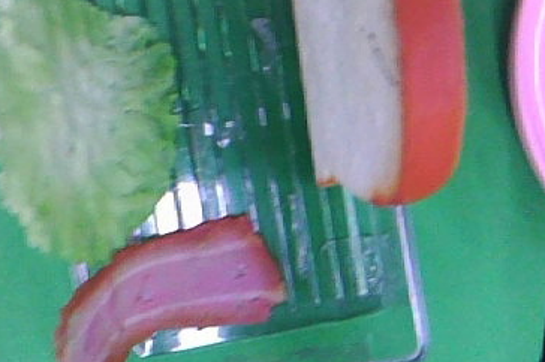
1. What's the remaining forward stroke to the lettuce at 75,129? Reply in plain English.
About 7.1in.
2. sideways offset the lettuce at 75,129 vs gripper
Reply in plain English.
Roughly 2.6in left for the lettuce at 75,129.
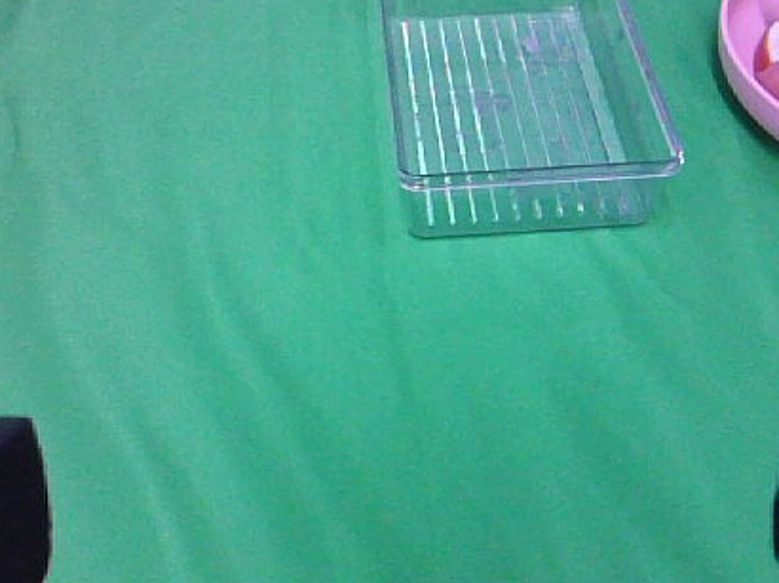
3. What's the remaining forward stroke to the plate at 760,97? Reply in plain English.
About 14.9in.
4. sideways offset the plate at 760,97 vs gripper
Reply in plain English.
Roughly 7.4in right for the plate at 760,97.
